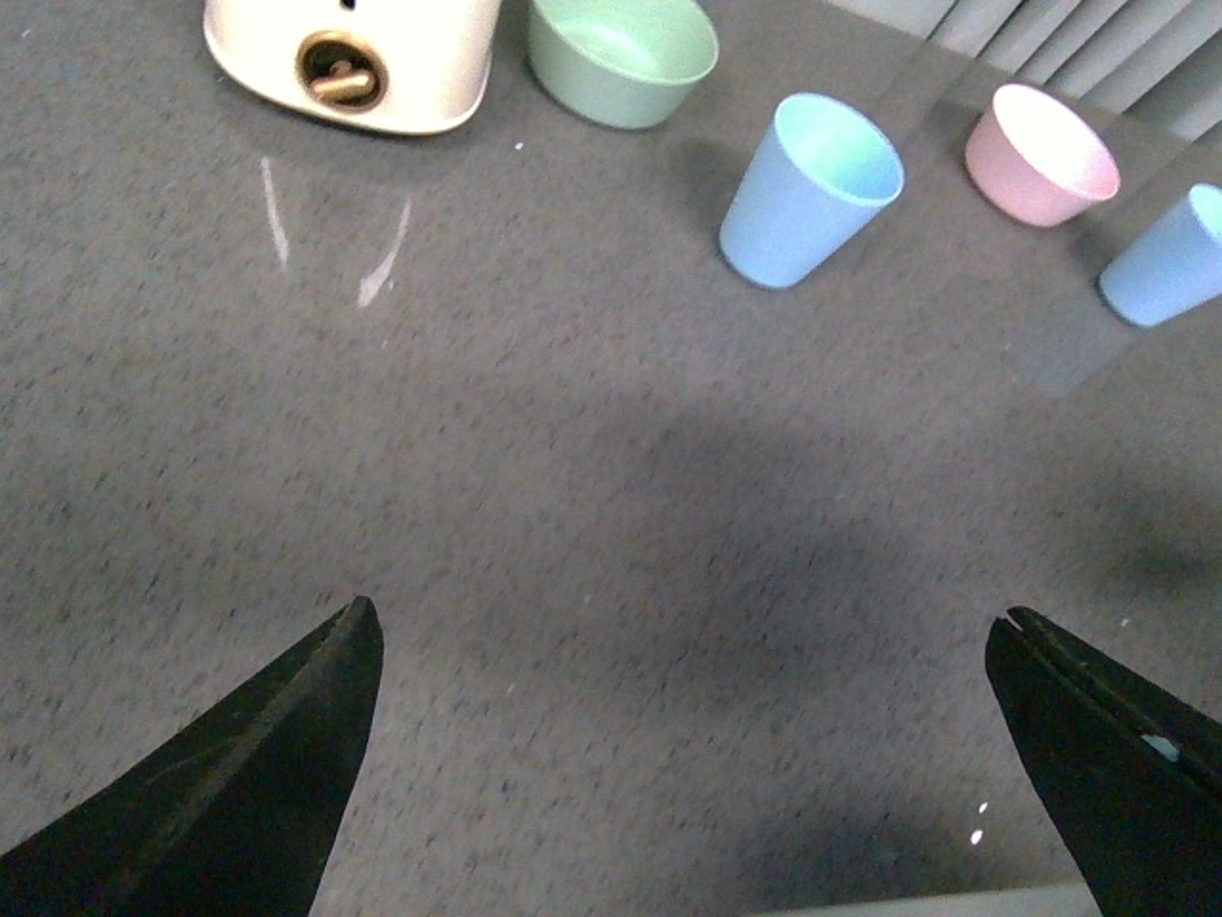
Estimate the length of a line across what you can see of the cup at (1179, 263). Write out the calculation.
True size ≈ 6.3 cm
Endpoints: (1148, 229), (1211, 298)
Size in the image = √((1211 − 1148)² + (298 − 229)²) = 93 px
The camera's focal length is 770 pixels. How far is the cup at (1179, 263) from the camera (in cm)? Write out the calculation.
Depth = focal length × true size / size in the image = 770 × 6.3 / 93 = 52.2 cm
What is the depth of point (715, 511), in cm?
35.1
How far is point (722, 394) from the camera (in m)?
0.39
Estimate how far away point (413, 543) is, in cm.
29.5
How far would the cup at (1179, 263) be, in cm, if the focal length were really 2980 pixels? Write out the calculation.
Depth = focal length × true size / size in the image = 2980 × 6.3 / 93 = 201.9 cm
